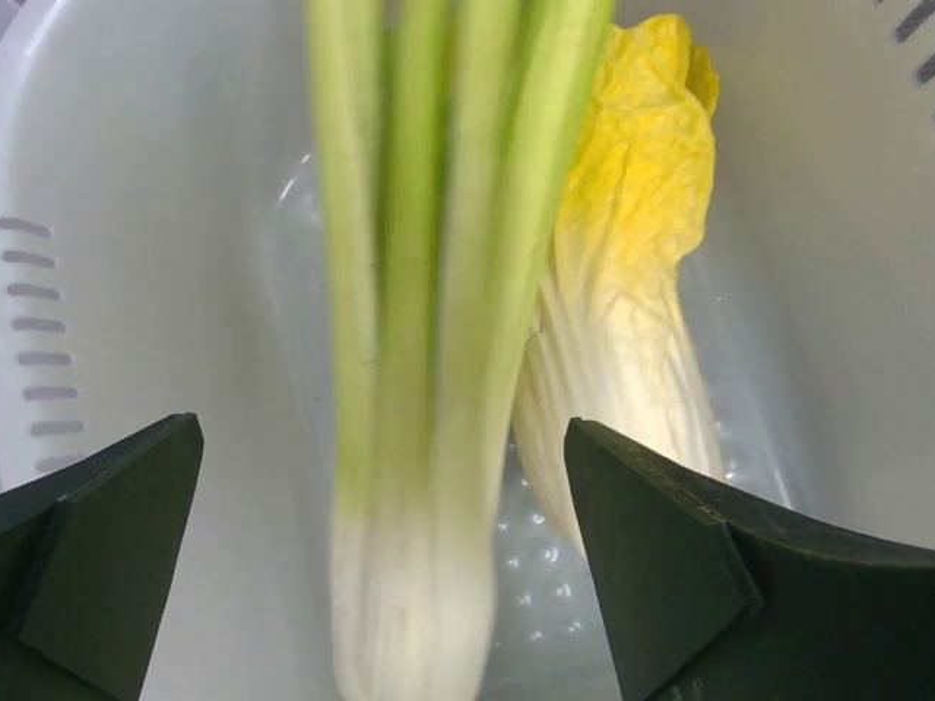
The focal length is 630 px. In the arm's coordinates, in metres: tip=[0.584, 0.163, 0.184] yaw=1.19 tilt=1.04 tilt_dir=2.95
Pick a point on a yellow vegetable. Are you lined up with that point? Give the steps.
Yellow vegetable: at (609, 365)
Where the gripper would land if it went straight down: (433, 432)
Error right in the picture ≈ 0.056 m
Error up in the picture ≈ 0.022 m
Picture right, in the arm's axes = (cos(yaw), sin(yaw)) = (cos(1.19), sin(1.19)) = (0.372, 0.928)
Picture up, in the arm's axes = (-sin(yaw), cos(yaw)) = (-0.928, 0.372)
Move = error right × picture right + error up × picture up = 0.056 × (0.372, 0.928) + 0.022 × (-0.928, 0.372) = (0.000, 0.060) m
Target = tip + move = (0.584, 0.163) + (0.000, 0.060) = (0.584, 0.223) m
Length of the move = √(0.000² + 0.060²) = 0.060 m
Lined up (within 0.02 m)? 0.060 ≥ 0.02, so no
